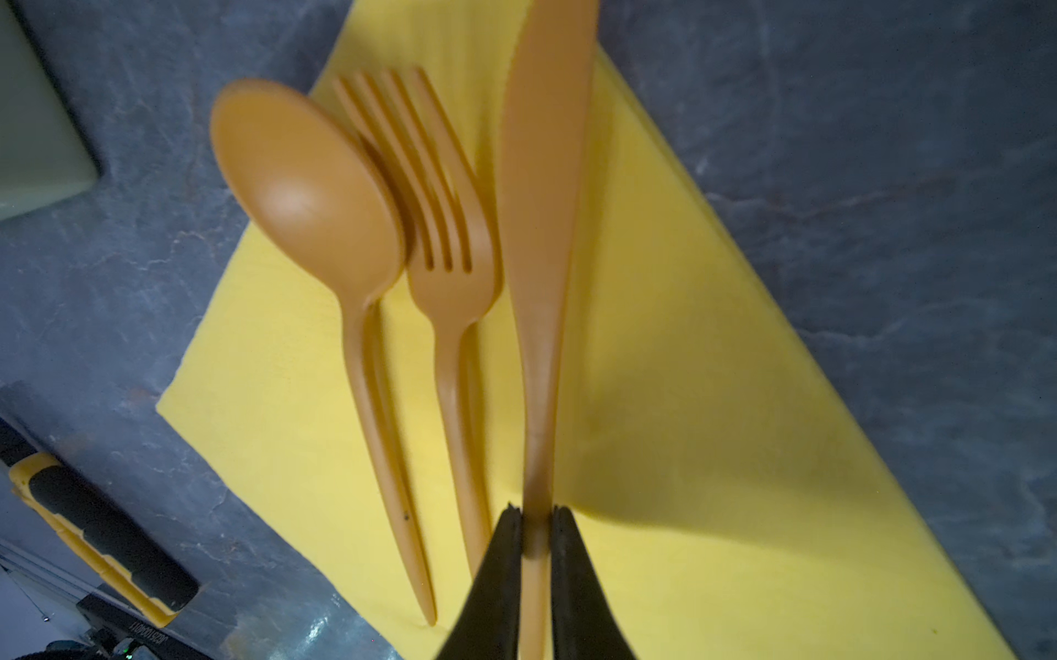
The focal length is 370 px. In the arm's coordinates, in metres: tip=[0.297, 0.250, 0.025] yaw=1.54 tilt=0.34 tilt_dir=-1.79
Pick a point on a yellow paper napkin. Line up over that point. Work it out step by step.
Yellow paper napkin: pixel (761, 544)
Where the gripper would land: (530, 528)
Offset right in the picture ≈ 0.054 m
Offset up in the picture ≈ 0.002 m
Picture right, in the arm's axes = (cos(yaw), sin(yaw)) = (cos(1.54), sin(1.54)) = (0.031, 1.000)
Picture up, in the arm's axes = (-sin(yaw), cos(yaw)) = (-1.000, 0.031)
Move = offset right × picture right + offset up × picture up = 0.054 × (0.031, 1.000) + 0.002 × (-1.000, 0.031) = (0.000, 0.054) m
Goal = tip + move = (0.297, 0.250) + (0.000, 0.054) = (0.297, 0.304) m
Distance to move = √(0.000² + 0.054²) = 0.054 m
Already lined up (within 0.02 m)? 0.054 ≥ 0.02, so no
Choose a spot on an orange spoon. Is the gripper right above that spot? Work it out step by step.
Orange spoon: pixel (306, 184)
Where the gripper would land: (530, 528)
Offset right in the picture ≈ -0.045 m
Offset up in the picture ≈ 0.078 m
Picture right, in the arm's axes = (cos(yaw), sin(yaw)) = (cos(1.54), sin(1.54)) = (0.031, 1.000)
Picture up, in the arm's axes = (-sin(yaw), cos(yaw)) = (-1.000, 0.031)
Move = offset right × picture right + offset up × picture up = -0.045 × (0.031, 1.000) + 0.078 × (-1.000, 0.031) = (-0.079, -0.043) m
Goal = tip + move = (0.297, 0.250) + (-0.079, -0.043) = (0.218, 0.207) m
Distance to move = √((-0.079)² + (-0.043)²) = 0.090 m
Lined up (within 0.02 m)? 0.090 ≥ 0.02, so no
